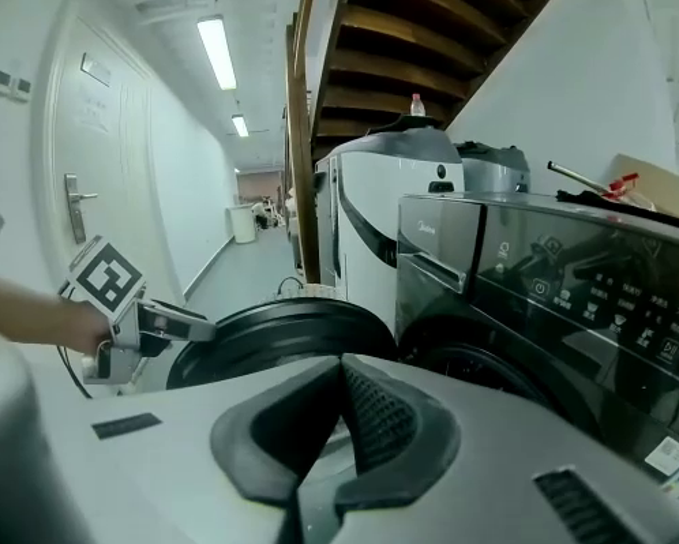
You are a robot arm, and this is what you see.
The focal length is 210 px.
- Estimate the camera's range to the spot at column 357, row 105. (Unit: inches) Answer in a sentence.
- The picture puts the spot at column 357, row 105 at a depth of 46.5 inches.
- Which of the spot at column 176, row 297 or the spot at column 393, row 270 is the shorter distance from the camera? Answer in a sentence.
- Of the spot at column 393, row 270 and the spot at column 176, row 297, the one nearer the lens is the spot at column 393, row 270.
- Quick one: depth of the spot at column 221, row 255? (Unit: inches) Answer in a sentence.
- In camera coordinates, the spot at column 221, row 255 has a depth of 118.5 inches.
